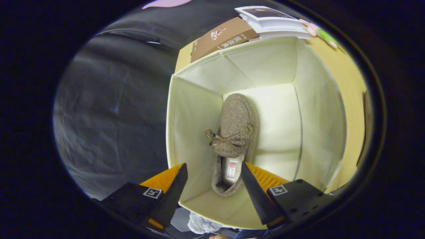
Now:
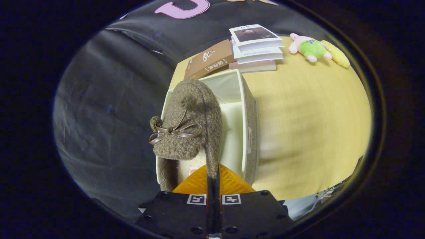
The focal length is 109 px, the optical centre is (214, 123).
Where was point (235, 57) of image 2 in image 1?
[256, 31]
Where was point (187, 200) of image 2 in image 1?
on the gripper
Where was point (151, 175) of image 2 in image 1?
hidden
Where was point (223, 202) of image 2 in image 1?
on the gripper
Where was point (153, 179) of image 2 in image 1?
hidden
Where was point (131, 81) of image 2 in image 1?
[129, 76]
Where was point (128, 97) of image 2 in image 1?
[128, 94]
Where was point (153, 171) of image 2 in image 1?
hidden
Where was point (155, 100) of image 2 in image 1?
[160, 93]
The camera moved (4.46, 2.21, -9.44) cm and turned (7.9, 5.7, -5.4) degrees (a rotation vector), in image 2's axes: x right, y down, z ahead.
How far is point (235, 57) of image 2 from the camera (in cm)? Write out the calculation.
In image 1: (256, 31)
Lens distortion: too large to triangulate
Estimated depth ~ 30.0 cm
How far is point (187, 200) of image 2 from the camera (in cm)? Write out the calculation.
In image 1: it moves with the camera, so can't triangulate
Estimated depth ~ 5.8 cm
